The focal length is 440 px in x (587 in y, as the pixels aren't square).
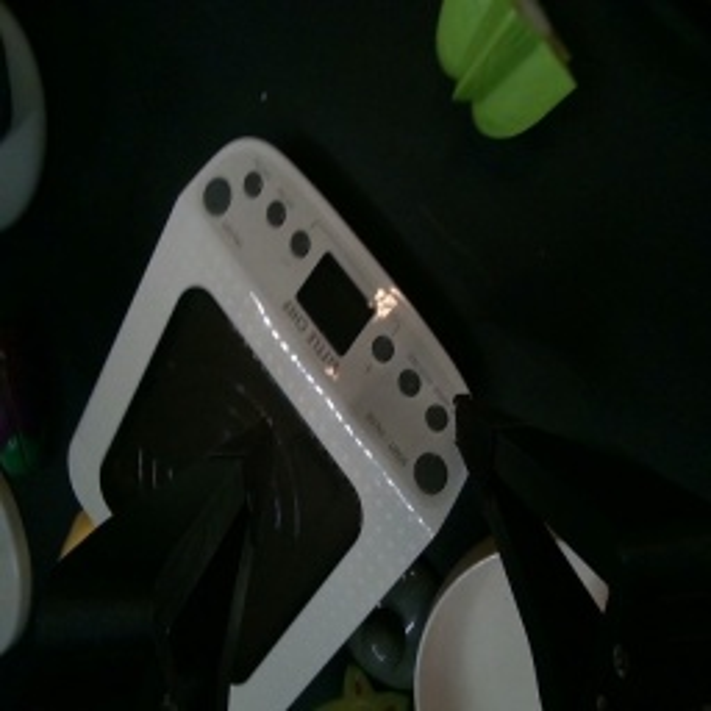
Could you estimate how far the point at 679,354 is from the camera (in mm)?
161

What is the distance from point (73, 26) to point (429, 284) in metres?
0.23

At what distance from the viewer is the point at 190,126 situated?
21.9cm

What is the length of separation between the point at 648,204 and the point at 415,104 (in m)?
0.09

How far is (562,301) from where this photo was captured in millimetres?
172

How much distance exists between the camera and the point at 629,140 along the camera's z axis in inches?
6.24

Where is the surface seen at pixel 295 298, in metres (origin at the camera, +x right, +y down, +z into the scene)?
(-0.025, -0.018, 0.176)

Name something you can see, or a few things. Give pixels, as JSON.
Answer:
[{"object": "stove", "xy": [281, 392]}]

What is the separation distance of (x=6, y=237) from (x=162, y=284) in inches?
6.28

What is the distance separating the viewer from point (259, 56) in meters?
0.20

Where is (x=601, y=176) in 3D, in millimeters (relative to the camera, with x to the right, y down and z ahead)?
(92, -52, 163)

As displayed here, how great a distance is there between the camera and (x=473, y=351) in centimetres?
18.4

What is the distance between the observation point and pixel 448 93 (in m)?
0.18

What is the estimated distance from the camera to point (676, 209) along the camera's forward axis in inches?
6.16

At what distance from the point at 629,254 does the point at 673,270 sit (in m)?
0.02
